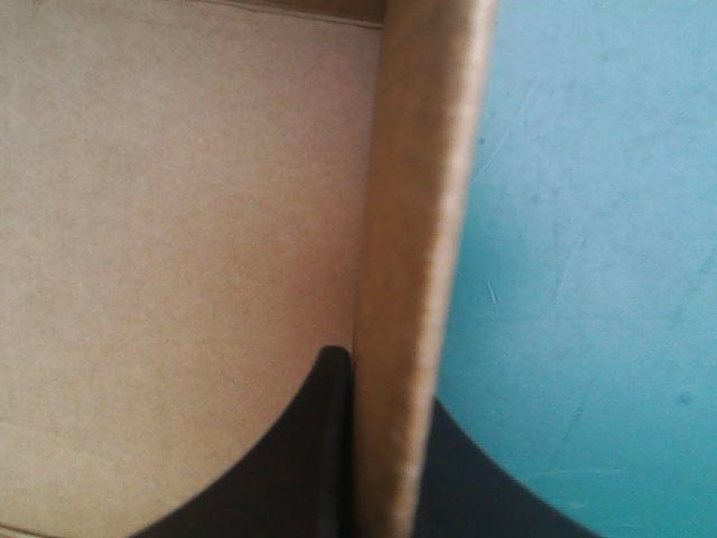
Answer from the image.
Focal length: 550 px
Report the point-to-point distance between the spot at pixel (692, 472) and the spot at pixel (494, 295). Measure in centimeters. Leave out the unit.
Answer: 9.5
Report the point-to-point distance between the spot at pixel (666, 44) and the spot at pixel (589, 517). Measure in centimeters. Leave out the unit.
Answer: 17.0
Report the point-to-point distance between the spot at pixel (247, 299) and the spot at pixel (333, 414). Measure in centimeters. Leave out the unit.
Answer: 6.8
Along the viewing direction, how far away is the spot at pixel (247, 299) (centimeters)? Leave out the unit.
Answer: 15.1
Along the viewing direction, how far away is the spot at pixel (494, 295) (centimeters)? Leave out the unit.
Answer: 20.2
I wonder if the spot at pixel (692, 472) is further away from the camera than the spot at pixel (333, 414). (Y/N)
Answer: Y
how much behind the spot at pixel (299, 119) is the spot at pixel (666, 44)
Measure in centimeters. Leave out the unit.
Answer: 4.3
